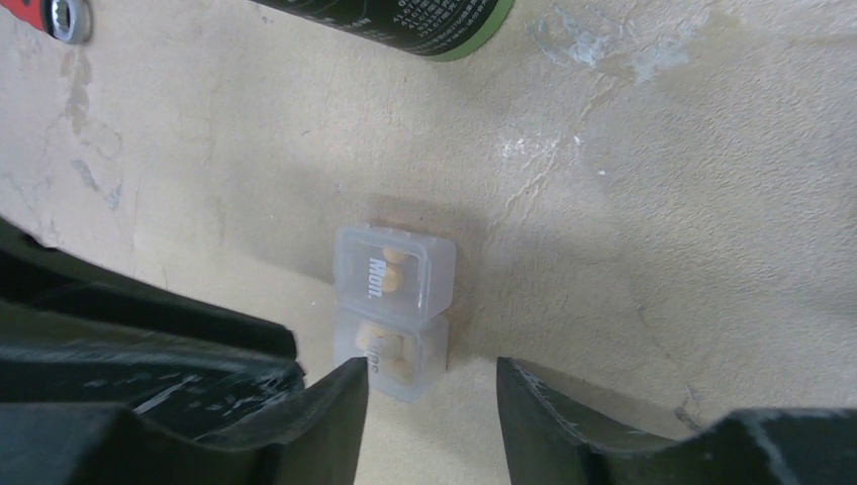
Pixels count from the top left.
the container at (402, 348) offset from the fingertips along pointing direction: 0.5 cm
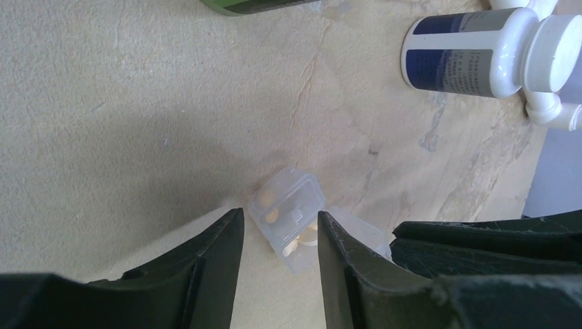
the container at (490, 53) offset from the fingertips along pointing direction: 7.5 cm
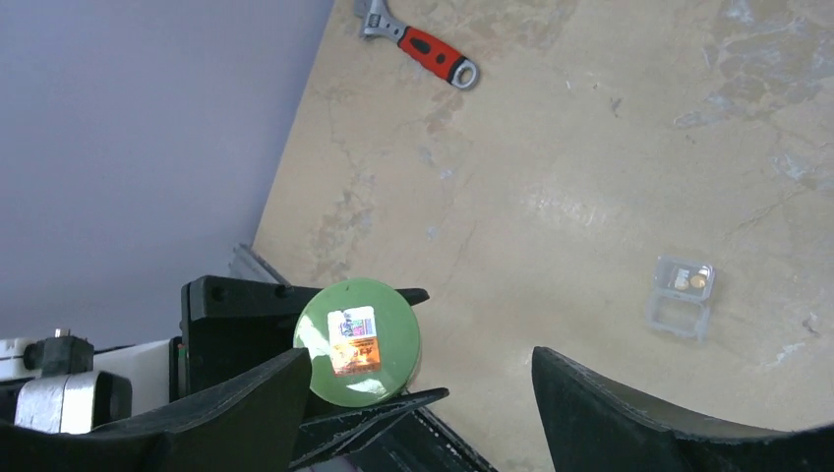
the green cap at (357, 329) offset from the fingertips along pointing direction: 1.7 cm
